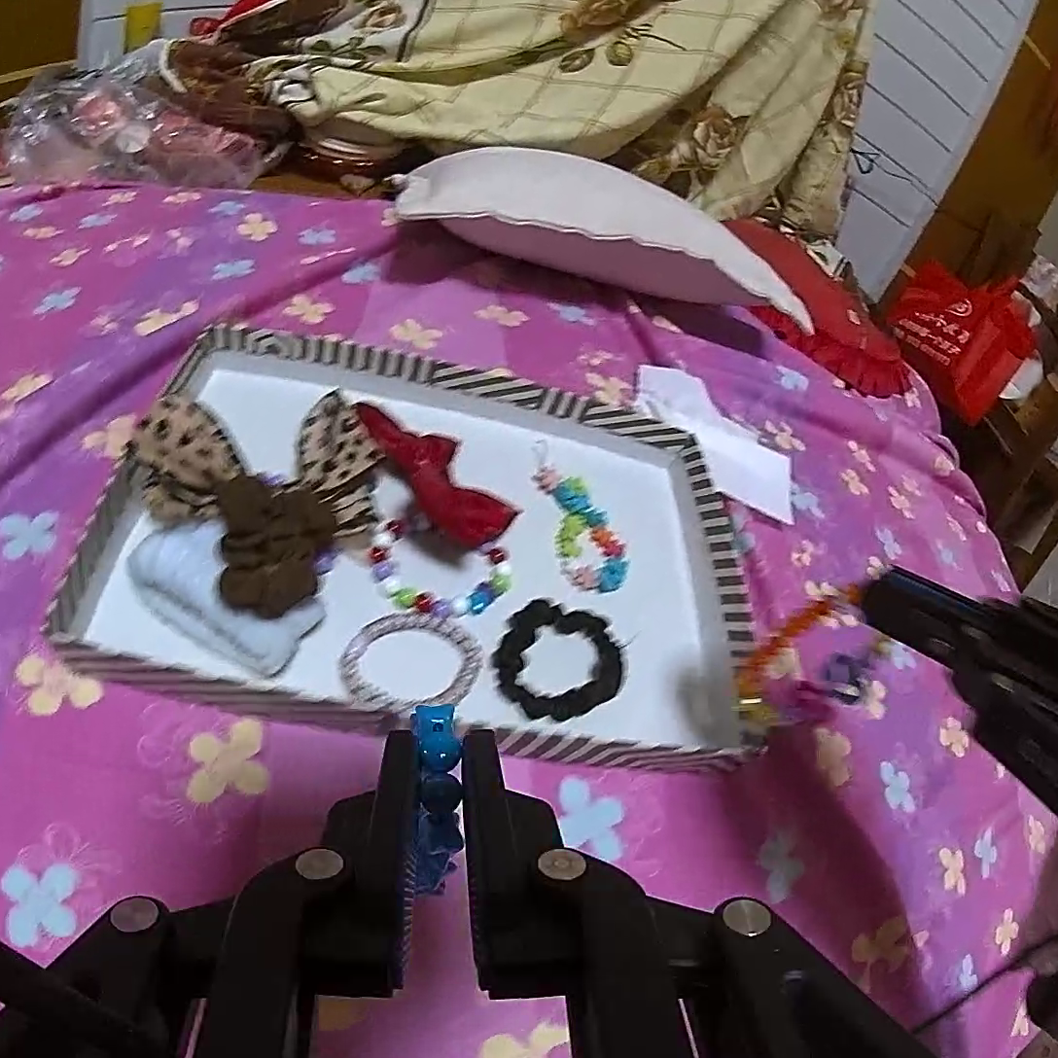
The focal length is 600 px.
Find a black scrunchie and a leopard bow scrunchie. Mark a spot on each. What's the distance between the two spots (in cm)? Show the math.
Black scrunchie: at (538, 615), depth ≈ 29.5 cm
Leopard bow scrunchie: at (197, 475), depth ≈ 25.3 cm
Offset across the image ≈ 17.2 cm
Depth offset = 29.5 − 25.3 = 4.2 cm
Distance = √(offset across the image² + depth offset²) = √(17.2² + 4.2²) = 17.7 cm
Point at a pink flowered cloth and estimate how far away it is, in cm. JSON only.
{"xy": [24, 764], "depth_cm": 20.6}
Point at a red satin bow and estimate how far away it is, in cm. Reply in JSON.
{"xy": [473, 518], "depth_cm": 28.9}
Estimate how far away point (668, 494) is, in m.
0.385
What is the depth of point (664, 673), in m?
0.306
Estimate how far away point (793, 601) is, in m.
0.365
